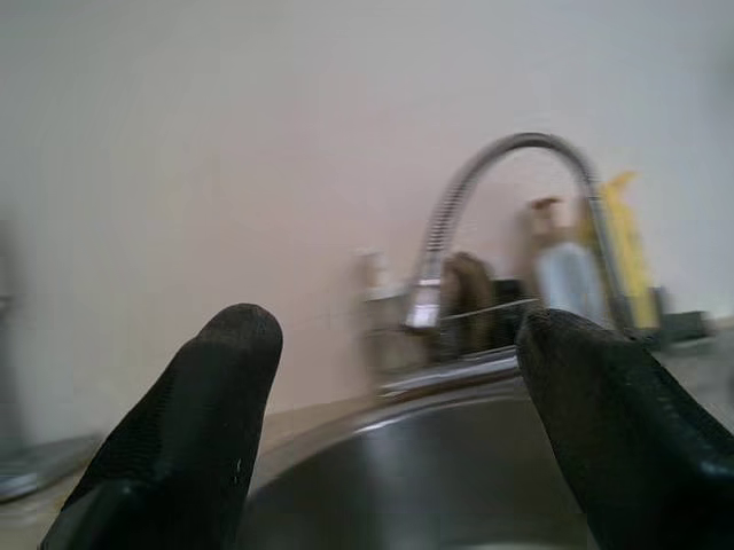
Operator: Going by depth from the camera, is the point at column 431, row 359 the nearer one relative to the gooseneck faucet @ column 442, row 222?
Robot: no
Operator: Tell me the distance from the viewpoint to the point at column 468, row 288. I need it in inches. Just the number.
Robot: 20.1
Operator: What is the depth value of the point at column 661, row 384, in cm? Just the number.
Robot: 6.5
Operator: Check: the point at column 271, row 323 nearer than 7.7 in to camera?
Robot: yes
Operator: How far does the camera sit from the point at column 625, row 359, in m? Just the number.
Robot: 0.070
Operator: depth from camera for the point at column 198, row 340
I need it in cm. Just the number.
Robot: 8.2
